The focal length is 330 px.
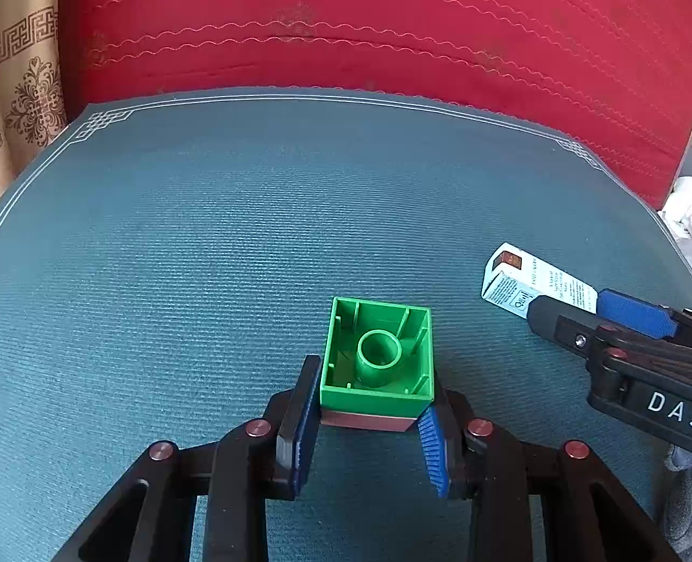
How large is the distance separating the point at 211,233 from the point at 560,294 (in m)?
0.187

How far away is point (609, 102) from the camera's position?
0.468 metres

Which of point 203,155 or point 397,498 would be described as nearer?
point 397,498

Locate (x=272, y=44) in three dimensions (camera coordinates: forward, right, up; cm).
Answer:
(35.9, -10.5, 32.2)

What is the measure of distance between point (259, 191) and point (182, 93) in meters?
0.267

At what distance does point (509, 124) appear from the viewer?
38.4cm

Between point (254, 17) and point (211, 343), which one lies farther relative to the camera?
point (254, 17)

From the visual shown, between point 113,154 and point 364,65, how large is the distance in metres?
0.353

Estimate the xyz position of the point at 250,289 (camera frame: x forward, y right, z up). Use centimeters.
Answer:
(15.1, -4.5, -0.4)

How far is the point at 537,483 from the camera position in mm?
59

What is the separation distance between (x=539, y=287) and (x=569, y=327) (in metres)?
0.032

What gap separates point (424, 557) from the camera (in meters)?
0.082

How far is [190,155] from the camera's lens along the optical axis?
0.225m

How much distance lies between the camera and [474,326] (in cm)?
15.1

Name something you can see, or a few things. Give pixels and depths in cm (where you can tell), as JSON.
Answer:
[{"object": "teal mat", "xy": [155, 271], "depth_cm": 14.9}, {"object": "carton", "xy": [525, 282], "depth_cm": 14.3}, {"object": "green toy block", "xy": [377, 360]}]

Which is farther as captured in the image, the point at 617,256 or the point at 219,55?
the point at 219,55

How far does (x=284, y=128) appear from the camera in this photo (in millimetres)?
267

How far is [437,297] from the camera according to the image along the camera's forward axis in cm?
16.1
